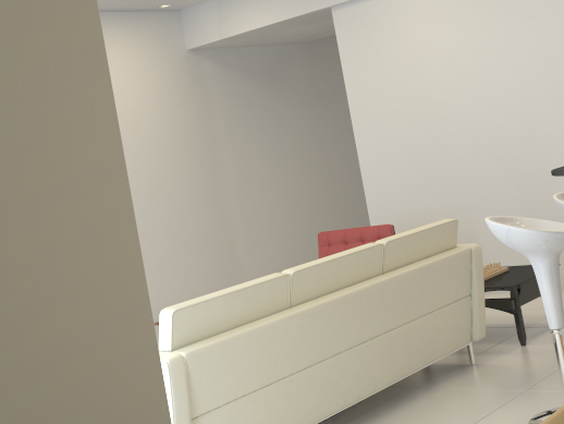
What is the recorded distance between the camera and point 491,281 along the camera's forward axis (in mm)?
6384

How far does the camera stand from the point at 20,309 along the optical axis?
1.82 metres

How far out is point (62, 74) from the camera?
193 centimetres

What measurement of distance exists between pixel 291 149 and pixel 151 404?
30.4 ft

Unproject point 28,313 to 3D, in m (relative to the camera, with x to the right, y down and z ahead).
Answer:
(-0.47, 0.19, 1.84)

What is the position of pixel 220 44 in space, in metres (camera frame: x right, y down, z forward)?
(-0.65, -1.78, 10.15)

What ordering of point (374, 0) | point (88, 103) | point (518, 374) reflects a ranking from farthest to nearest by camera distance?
point (374, 0), point (518, 374), point (88, 103)

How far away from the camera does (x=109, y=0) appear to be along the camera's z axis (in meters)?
8.91

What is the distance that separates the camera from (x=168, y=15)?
999 cm

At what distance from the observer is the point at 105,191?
1.99m

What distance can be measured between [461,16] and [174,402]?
503 centimetres

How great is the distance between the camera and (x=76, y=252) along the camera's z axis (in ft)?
6.32

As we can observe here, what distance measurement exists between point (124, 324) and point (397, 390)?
3.98 metres

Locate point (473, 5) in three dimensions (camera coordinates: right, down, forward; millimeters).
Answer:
(1599, -1719, 7933)

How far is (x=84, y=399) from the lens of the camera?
1.91 meters

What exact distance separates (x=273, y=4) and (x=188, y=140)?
5.70 ft

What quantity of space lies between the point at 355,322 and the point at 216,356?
1.01 metres

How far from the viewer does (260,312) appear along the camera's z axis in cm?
460

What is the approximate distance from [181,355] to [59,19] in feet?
7.83

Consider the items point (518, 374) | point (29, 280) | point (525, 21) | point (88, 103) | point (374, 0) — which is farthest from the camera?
point (374, 0)

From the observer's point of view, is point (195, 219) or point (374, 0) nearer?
point (374, 0)

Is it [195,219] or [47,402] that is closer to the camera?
[47,402]

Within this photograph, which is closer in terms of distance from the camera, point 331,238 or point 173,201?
point 331,238
